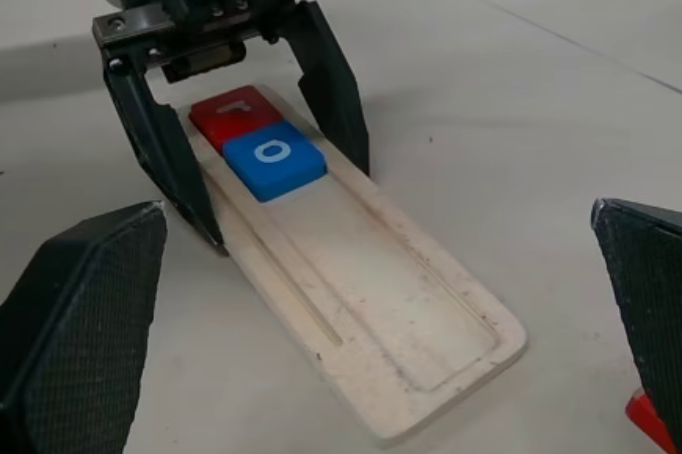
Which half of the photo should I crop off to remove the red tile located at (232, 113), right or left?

Left.

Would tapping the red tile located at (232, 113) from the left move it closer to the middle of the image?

Yes.

